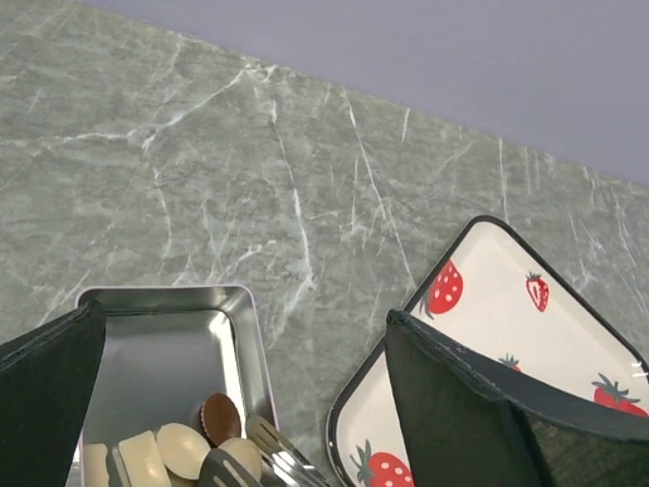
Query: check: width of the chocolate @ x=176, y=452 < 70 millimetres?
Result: yes
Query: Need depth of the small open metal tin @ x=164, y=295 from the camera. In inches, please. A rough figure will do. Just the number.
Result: 13
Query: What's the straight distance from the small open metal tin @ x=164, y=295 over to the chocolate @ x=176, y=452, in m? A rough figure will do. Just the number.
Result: 0.10
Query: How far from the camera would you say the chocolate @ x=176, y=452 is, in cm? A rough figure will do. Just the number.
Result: 30
